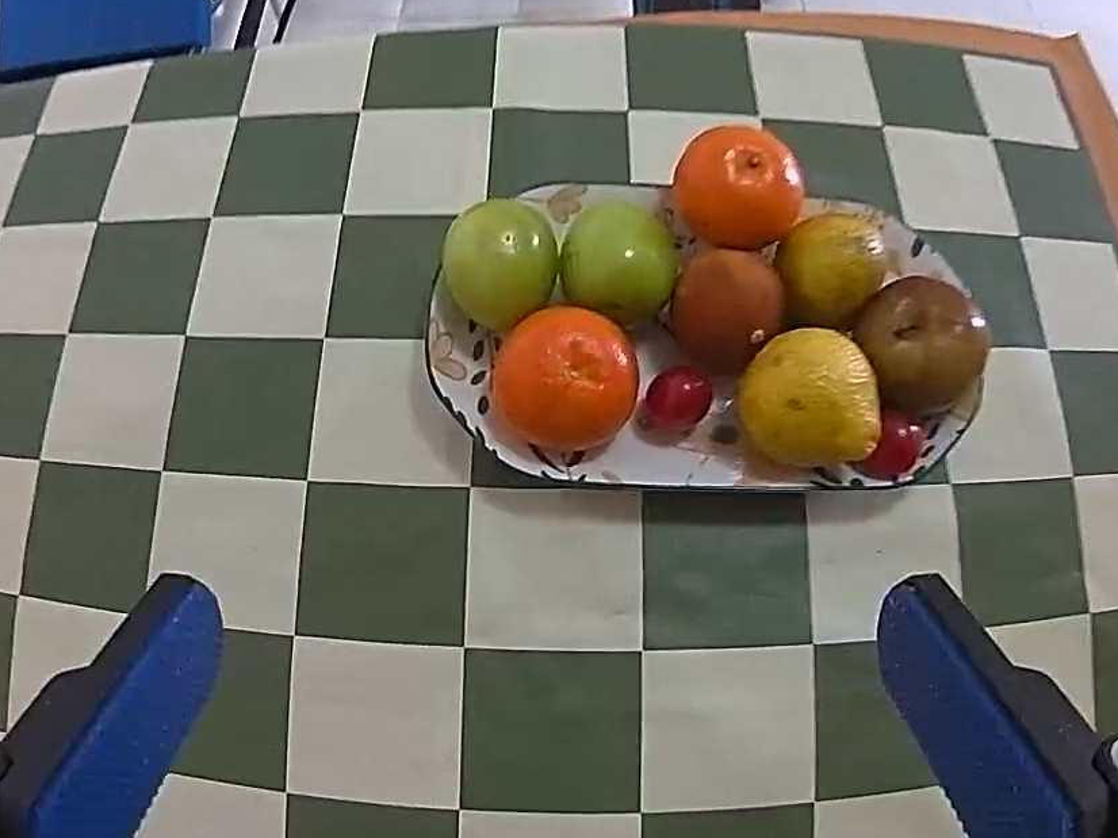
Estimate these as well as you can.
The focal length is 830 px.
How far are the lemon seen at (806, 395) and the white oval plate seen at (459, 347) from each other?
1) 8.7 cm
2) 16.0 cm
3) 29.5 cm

2) 16.0 cm

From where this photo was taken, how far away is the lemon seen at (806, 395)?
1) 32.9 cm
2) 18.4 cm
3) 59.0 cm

1) 32.9 cm

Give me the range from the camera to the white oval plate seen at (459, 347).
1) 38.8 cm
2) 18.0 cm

1) 38.8 cm

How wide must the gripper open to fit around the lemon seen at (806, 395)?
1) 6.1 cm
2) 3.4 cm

1) 6.1 cm

